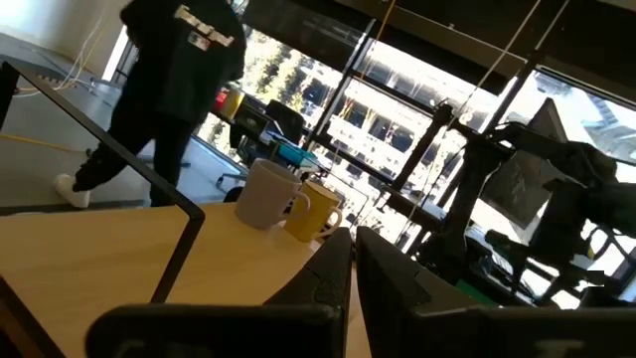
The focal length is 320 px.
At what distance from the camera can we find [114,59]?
356.9 cm

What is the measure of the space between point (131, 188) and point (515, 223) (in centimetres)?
237.0

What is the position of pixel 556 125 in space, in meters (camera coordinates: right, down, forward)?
(0.769, -0.183, 1.036)

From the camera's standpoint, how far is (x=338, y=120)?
3386 mm

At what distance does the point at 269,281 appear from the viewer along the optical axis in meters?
0.415

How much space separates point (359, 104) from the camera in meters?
3.311

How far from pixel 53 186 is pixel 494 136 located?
88.28 inches

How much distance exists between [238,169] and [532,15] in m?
3.097

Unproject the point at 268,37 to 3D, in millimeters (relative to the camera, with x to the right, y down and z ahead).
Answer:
(-575, -1599, 3543)

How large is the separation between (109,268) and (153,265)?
42mm

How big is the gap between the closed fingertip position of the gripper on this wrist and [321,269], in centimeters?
3.9

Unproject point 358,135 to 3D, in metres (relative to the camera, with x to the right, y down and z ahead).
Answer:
(0.388, -0.479, 3.340)

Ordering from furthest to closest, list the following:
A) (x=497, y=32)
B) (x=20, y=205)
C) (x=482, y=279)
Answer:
1. (x=497, y=32)
2. (x=20, y=205)
3. (x=482, y=279)

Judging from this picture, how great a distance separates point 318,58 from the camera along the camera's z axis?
3.380m

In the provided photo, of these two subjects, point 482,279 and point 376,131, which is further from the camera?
point 376,131

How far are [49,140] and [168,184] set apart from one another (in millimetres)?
2804

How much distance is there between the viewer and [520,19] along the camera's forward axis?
265.8 cm

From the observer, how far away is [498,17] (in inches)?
106.56

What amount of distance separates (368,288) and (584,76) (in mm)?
3381

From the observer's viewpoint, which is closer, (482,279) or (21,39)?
(482,279)

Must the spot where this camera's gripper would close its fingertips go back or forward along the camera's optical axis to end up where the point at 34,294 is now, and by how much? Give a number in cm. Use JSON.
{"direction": "forward", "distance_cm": 12.3}

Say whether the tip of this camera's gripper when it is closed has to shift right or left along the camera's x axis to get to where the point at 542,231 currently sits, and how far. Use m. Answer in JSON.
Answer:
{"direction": "right", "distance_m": 0.342}

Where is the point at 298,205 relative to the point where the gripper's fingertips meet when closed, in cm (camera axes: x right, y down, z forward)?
(-5.8, 3.1, 58.6)

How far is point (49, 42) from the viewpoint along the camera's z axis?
11.241ft

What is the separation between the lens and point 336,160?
3.409 metres

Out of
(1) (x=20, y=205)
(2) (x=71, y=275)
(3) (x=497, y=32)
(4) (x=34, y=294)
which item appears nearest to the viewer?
(4) (x=34, y=294)
